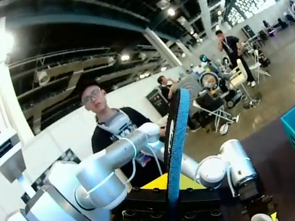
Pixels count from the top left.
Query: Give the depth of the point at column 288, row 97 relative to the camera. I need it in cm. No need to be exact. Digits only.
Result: 149
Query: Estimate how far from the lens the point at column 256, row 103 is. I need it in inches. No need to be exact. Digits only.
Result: 87
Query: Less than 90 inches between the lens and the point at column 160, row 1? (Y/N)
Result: N
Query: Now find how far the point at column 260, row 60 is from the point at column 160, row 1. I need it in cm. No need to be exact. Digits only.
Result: 458
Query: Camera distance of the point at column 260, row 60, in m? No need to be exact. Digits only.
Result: 3.15
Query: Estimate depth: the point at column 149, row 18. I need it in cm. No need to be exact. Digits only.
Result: 576
